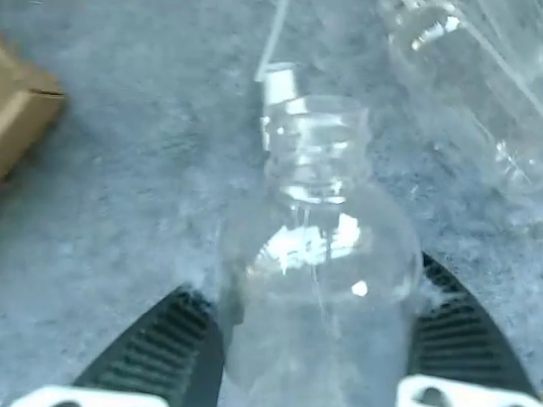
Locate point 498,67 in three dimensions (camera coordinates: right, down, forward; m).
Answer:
(0.113, -0.068, 0.226)

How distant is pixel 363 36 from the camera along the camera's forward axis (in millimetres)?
224

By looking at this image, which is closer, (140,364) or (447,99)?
(140,364)

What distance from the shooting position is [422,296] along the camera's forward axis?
106 mm

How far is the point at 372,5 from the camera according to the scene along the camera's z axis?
22.1cm

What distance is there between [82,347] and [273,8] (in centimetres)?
21.4

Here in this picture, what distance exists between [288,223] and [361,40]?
15.4cm

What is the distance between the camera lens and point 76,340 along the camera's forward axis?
0.26m

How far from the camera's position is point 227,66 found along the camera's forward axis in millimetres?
228

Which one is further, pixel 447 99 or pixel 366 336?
pixel 447 99

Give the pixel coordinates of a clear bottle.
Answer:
(318, 292)

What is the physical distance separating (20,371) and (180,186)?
148 mm

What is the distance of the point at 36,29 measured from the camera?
0.23 m

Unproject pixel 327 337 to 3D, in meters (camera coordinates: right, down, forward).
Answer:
(0.013, 0.031, 0.103)

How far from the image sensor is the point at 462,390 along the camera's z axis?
7.8 centimetres

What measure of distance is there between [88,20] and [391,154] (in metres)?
0.17

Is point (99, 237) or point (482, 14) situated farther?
point (99, 237)

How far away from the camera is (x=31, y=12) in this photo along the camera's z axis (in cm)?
22.3
